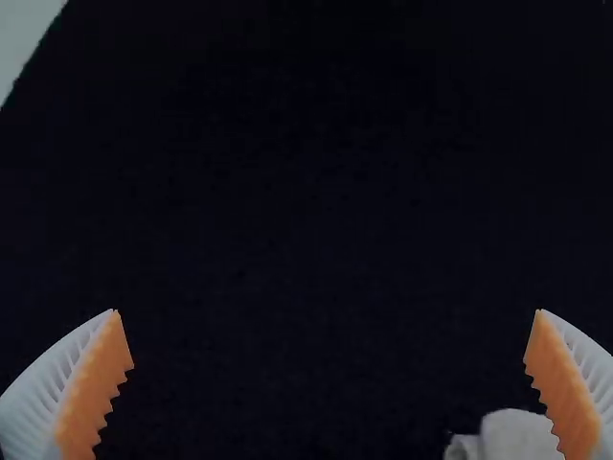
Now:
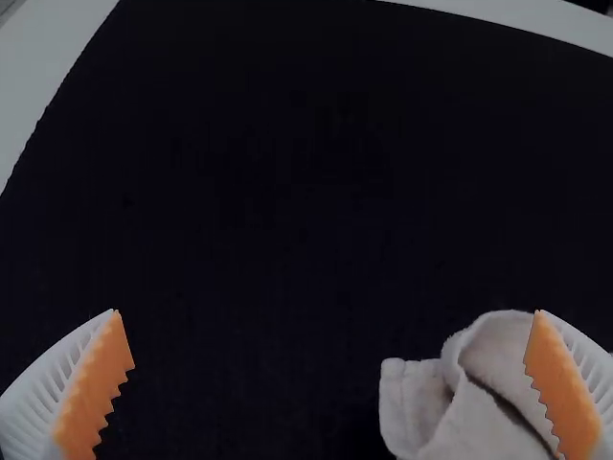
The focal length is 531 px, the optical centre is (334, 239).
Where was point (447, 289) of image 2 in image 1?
[507, 317]
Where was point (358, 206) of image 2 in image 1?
[403, 200]
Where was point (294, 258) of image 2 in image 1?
[319, 270]
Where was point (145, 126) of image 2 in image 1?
[142, 86]
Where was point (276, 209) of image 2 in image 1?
[299, 201]
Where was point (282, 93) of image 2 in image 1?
[312, 47]
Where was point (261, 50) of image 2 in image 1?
out of view
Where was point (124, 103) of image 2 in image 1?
[121, 57]
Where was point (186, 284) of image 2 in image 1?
[179, 302]
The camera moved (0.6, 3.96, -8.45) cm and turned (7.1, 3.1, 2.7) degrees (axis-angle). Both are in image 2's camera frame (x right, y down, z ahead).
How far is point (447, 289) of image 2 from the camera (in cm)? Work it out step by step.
Match in image 1: (507, 317)
Lens distortion: too large to triangulate
Depth ≈ 36.7 cm
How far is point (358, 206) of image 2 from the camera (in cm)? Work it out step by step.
Match in image 1: (403, 200)
Lens distortion: small
Without the rotation = (403, 200) rotated by (-7.1, -3.1, -2.7) degrees = (373, 263)
Disparity in y = 263 - 206 = 57 px
Pixels from centre = 263 - 239 = 24 px
Depth = (focal length · move down - pixels from centre · move ahead) / disparity = (531 · 3.96 - 24 · (-8.45)) / 57 = (2102.76 - (-202.8)) / 57 = 2305.56 / 57 = 40.4 cm
